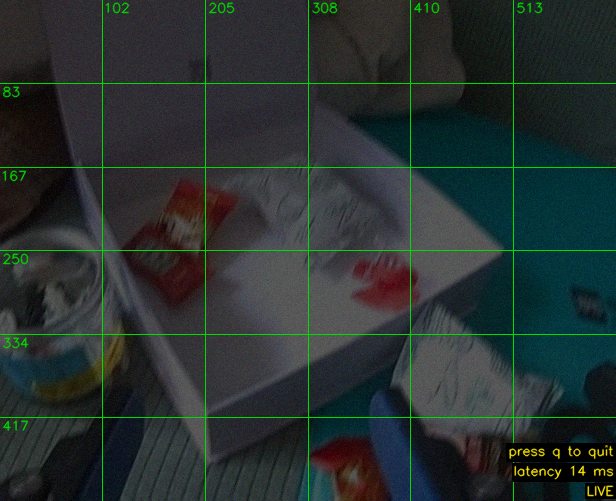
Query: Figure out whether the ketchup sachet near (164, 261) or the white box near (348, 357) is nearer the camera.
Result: The white box.
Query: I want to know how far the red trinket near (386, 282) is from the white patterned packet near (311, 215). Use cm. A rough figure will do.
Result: Approx. 7cm.
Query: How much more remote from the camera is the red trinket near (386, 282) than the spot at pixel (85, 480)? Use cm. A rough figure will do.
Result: Approx. 24cm.
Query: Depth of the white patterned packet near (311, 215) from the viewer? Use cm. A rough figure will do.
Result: Approx. 32cm.
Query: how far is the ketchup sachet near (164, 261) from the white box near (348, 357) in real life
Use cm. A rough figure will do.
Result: Approx. 14cm.
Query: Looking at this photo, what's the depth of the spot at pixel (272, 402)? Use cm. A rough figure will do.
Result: Approx. 22cm.
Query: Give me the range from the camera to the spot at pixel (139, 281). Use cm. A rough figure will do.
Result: Approx. 30cm.
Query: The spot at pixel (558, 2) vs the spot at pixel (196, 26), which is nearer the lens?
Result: The spot at pixel (196, 26).
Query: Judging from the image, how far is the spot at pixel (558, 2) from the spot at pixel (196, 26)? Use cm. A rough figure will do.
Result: Approx. 48cm.
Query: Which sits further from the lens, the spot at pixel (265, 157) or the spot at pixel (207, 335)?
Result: The spot at pixel (265, 157).
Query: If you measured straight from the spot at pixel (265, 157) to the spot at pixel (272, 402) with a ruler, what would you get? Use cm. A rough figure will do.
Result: Approx. 26cm.
